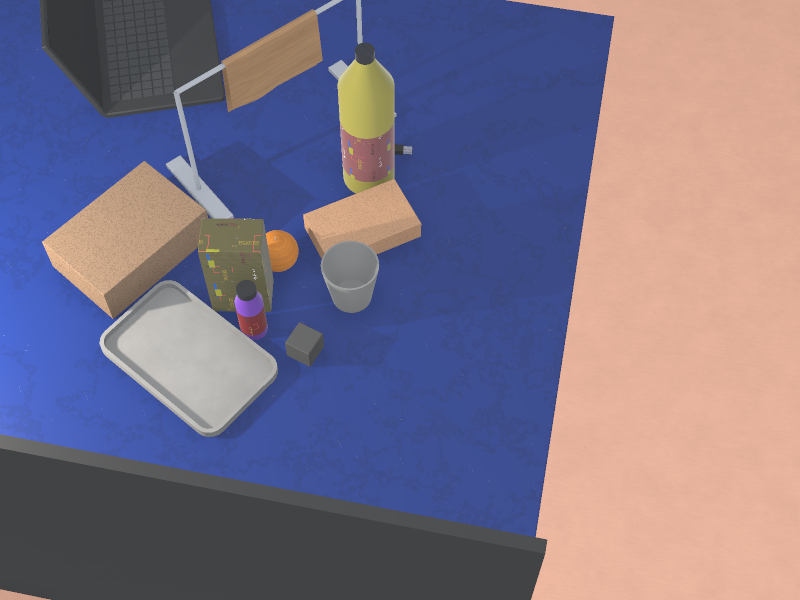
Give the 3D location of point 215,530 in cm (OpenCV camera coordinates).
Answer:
(-27.3, 34.1, 179.7)

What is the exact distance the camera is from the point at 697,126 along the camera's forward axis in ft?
9.724

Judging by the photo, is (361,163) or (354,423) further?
(361,163)

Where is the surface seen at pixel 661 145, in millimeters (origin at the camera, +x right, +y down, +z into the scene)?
(631, -373, 2934)

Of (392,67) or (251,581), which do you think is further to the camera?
(392,67)

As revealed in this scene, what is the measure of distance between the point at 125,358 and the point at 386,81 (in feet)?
1.936

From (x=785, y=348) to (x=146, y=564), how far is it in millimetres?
1448

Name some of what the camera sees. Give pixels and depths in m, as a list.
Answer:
- cup (350,273): 1.956 m
- block (304,344): 1.862 m

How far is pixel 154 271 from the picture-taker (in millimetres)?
1943

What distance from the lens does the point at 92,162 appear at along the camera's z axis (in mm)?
2093

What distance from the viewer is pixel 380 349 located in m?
1.906

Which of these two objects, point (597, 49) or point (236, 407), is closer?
point (236, 407)

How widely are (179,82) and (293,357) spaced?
598 millimetres

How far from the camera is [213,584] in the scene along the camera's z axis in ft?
6.700

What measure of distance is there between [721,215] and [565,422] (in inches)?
26.15

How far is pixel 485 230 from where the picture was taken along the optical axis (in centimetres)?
202.2

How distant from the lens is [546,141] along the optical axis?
6.950 ft

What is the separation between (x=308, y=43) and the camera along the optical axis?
195.3cm
